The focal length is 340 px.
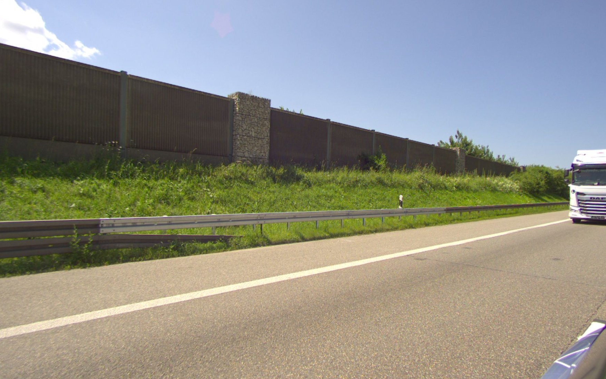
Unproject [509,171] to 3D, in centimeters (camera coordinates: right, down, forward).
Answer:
(2922, -248, 4951)

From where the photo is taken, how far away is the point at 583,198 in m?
18.4

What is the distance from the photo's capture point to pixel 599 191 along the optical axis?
17982mm

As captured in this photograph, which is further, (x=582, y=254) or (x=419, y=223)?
(x=419, y=223)

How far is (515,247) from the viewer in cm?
966

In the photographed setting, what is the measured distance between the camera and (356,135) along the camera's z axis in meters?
23.6

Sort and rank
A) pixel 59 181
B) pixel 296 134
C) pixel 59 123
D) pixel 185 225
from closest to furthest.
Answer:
pixel 185 225, pixel 59 181, pixel 59 123, pixel 296 134

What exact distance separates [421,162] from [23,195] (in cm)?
2792

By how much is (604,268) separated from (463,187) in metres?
24.3

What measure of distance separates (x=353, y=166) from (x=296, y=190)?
7.94 meters

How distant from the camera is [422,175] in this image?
2619cm

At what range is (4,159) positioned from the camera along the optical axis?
391 inches

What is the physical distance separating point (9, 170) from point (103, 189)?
8.14 ft

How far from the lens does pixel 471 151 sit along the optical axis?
42614 millimetres

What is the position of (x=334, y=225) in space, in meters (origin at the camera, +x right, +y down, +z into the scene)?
(1.13, 1.24, 12.47)

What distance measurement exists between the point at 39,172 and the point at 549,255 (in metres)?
14.2

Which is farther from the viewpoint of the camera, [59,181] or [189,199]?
[189,199]

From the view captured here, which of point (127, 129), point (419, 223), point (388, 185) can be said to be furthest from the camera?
point (388, 185)

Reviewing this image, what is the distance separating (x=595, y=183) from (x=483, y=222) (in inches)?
244

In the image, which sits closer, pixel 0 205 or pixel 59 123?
pixel 0 205

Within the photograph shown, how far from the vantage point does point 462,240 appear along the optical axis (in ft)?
35.7

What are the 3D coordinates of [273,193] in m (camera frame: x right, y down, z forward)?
(-1.33, 0.17, 15.33)

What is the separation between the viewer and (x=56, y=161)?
11.3 m
